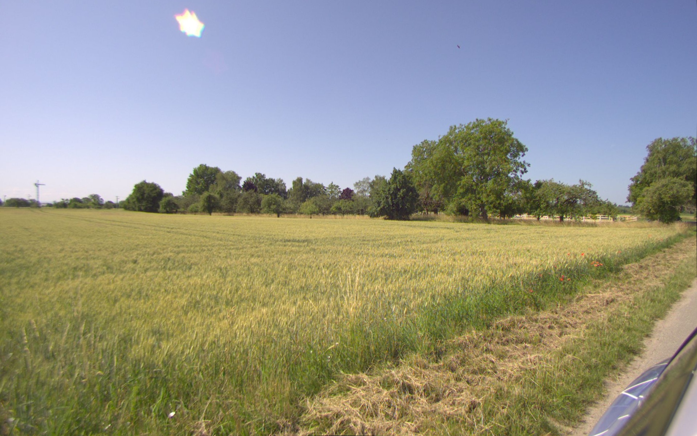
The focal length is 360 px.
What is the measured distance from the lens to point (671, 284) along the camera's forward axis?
25.9ft

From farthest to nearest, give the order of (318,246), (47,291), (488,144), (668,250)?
(488,144) > (668,250) > (318,246) > (47,291)

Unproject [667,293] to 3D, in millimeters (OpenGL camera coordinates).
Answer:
(5999, -1421, -6689)

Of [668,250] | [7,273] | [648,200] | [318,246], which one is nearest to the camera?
[7,273]

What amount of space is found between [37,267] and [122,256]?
1.82 meters

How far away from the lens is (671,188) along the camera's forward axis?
3752cm

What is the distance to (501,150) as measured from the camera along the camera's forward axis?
48.7 metres

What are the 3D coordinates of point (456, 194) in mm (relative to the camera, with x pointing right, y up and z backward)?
(15894, 2678, -50827)

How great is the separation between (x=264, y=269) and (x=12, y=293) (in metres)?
4.47

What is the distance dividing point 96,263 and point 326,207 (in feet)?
221

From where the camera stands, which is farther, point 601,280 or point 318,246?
point 318,246

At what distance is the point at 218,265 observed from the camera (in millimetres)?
8804

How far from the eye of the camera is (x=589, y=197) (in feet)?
150

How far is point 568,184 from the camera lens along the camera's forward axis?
45135mm

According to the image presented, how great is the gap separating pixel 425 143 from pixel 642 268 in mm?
60085

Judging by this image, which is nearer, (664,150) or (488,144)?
(488,144)

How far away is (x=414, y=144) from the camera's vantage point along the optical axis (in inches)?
2812

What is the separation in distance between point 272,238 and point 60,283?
1255cm

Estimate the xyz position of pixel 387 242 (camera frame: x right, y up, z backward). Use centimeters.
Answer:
(202, -127, -1652)

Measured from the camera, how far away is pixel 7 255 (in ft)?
37.8

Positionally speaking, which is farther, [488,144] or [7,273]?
[488,144]

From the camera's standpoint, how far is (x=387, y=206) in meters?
52.0

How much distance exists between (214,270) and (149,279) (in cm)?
181
